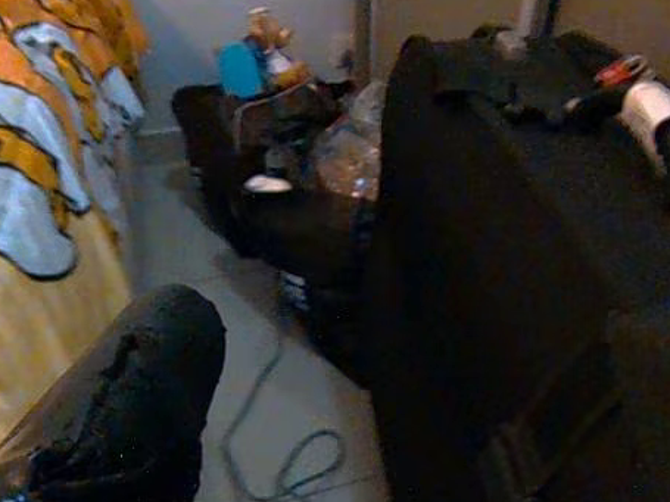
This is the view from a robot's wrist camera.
Input: If I'm looking through this camera, how far away is the point at <64, 62>? Round it.
Output: 71 cm
Input: So how much further back is the point at <352, 237> than the point at <12, 11>, then? Round it.
Output: 23 cm
Input: The point at <349, 312>: more than 50 cm from the lens or not? True or false?
Output: true
Input: depth of the point at <379, 460>
Round it.
Output: 91 cm
Input: Can you tell how far the point at <346, 178> is from the camera? Round it.
Output: 99 cm
Input: Distance of the point at <329, 314> from the lens? Round it.
Output: 103 cm
Input: The point at <12, 11> and the point at <349, 312>: distance? Round it.
Output: 62 cm
